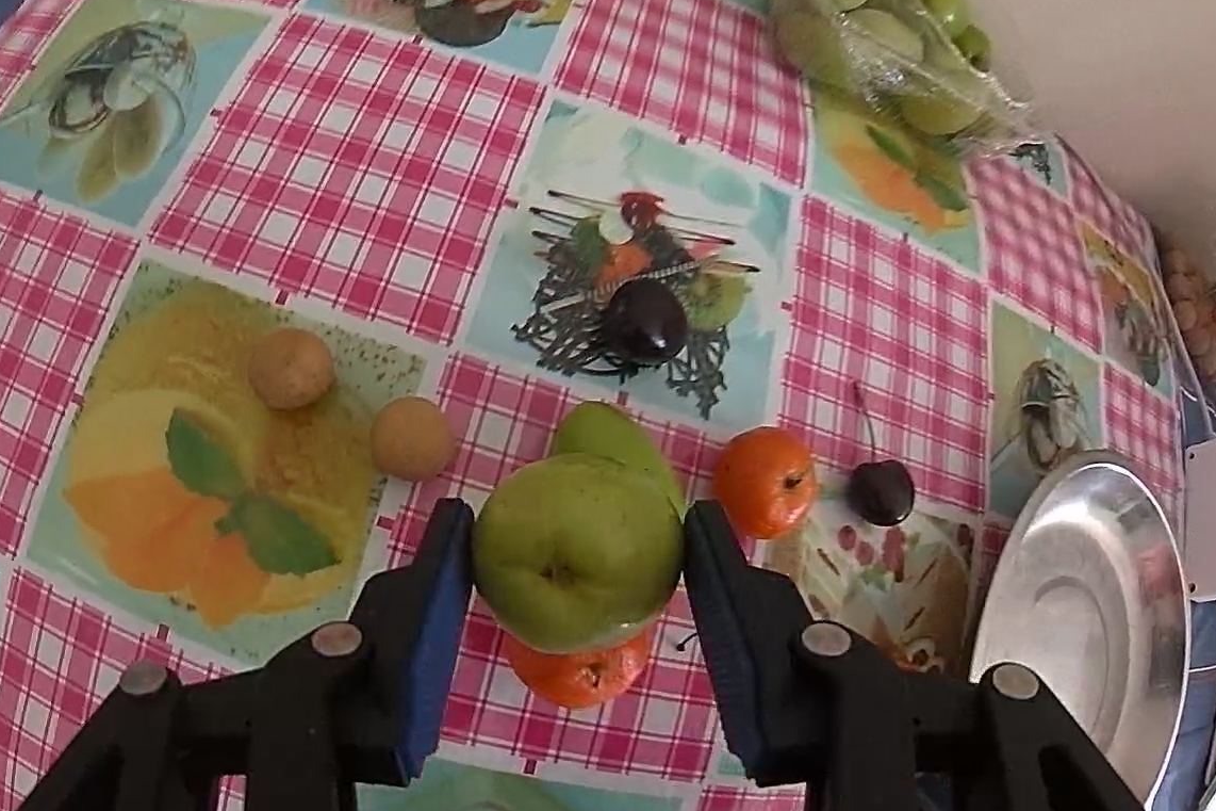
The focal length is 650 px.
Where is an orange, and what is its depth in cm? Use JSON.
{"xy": [762, 482], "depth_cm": 20.0}
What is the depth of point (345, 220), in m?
0.225
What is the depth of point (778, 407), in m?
0.244
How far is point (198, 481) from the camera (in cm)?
18.2
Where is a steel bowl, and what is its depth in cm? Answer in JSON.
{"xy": [1087, 593], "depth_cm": 25.8}
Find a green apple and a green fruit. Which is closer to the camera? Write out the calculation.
Green apple: pixel (578, 539), depth ≈ 10.5 cm
Green fruit: pixel (590, 428), depth ≈ 19.5 cm
Depths: 10.5 < 19.5
Closer: green apple
